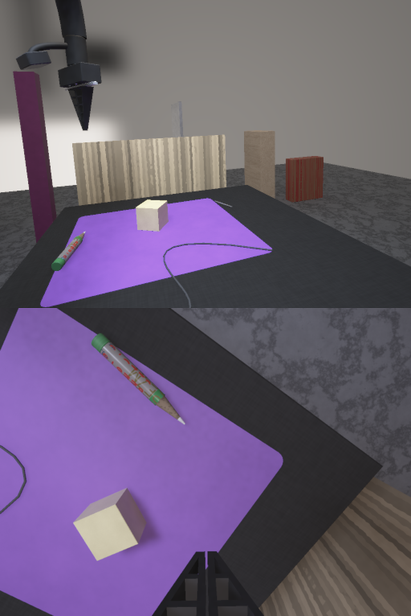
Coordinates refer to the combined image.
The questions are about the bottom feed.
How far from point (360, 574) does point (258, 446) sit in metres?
0.457

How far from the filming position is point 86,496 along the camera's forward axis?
39.8 cm

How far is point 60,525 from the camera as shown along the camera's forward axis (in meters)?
0.409

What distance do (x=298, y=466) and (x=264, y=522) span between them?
92 millimetres

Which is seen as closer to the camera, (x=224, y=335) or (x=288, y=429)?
(x=288, y=429)

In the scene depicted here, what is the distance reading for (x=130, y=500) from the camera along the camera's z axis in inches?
15.24

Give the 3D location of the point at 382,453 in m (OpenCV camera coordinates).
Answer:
(0.759, -0.037, 1.256)

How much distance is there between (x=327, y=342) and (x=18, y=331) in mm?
1097

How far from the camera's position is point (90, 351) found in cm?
34.9

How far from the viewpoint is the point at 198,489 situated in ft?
1.303

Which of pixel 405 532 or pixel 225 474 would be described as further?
pixel 405 532

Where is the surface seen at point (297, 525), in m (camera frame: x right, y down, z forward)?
(0.129, 0.089, 0.413)

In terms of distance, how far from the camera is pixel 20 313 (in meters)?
0.337

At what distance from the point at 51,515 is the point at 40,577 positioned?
0.341 feet

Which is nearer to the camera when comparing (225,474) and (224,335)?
(225,474)

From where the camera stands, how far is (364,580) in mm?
621

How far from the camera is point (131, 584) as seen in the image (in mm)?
436
